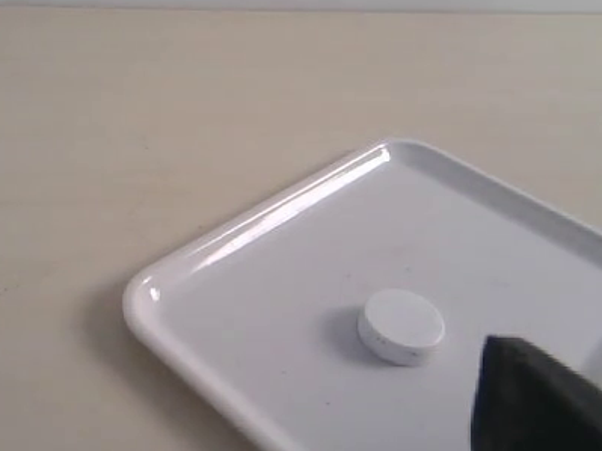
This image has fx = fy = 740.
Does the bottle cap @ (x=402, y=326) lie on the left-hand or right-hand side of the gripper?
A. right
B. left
A
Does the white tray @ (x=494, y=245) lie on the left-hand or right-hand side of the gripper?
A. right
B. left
A
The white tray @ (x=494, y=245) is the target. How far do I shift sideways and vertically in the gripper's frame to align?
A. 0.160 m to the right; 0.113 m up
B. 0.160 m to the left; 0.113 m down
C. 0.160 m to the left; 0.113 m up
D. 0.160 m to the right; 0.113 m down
D
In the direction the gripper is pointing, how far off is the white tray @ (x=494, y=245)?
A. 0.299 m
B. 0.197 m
A
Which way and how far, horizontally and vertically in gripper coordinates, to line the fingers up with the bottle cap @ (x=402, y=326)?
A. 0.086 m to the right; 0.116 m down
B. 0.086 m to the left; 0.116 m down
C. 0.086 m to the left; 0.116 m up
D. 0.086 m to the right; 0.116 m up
A
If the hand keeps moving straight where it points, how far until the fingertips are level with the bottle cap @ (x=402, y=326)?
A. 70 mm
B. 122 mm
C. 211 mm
C
